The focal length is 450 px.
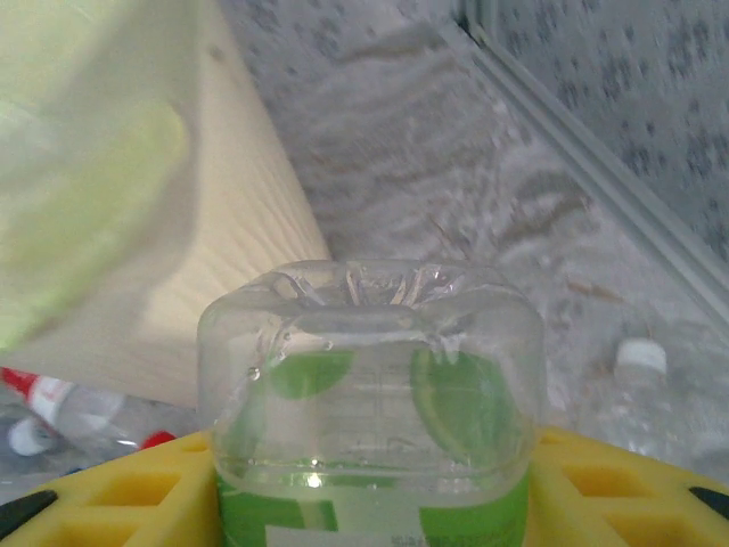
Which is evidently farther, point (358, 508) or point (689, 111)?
point (689, 111)

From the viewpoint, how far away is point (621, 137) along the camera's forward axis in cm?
45.6

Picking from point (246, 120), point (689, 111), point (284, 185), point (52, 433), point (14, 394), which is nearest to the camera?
point (246, 120)

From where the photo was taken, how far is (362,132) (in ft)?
1.70

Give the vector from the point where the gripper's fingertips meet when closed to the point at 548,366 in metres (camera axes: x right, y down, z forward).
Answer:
(0.143, 0.038, 0.257)

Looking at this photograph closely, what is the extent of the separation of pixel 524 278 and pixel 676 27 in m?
0.23

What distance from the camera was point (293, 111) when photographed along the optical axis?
562 mm

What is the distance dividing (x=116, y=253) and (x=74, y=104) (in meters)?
0.06

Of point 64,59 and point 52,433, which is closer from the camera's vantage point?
point 64,59

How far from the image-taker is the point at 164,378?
11.54 inches

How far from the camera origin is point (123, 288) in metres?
0.20

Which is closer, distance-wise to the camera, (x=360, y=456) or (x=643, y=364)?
(x=360, y=456)

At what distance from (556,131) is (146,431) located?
1.641 feet

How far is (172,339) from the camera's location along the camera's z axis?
256 millimetres

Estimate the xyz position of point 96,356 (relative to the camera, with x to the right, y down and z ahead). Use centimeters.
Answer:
(-14.3, 4.4, 23.4)

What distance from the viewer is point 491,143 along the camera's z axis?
1.529ft

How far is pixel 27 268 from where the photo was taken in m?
0.16

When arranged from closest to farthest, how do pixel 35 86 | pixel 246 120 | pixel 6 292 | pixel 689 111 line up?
pixel 35 86 < pixel 6 292 < pixel 246 120 < pixel 689 111

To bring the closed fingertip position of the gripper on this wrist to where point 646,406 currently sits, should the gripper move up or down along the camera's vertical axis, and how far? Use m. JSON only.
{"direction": "down", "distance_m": 0.061}

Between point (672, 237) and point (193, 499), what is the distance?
1.472ft

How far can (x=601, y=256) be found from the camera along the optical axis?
38.2 centimetres

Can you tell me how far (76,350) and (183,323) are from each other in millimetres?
53

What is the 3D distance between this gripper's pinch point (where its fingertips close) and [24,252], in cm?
14.5

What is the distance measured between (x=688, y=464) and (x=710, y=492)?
31.1 cm

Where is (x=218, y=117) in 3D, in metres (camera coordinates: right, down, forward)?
(-0.069, -0.073, 0.208)

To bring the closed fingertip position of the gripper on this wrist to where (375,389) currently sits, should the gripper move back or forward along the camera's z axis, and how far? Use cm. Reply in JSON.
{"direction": "back", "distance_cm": 2.9}

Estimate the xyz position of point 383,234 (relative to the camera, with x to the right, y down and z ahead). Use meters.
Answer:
(0.017, -0.040, 0.445)
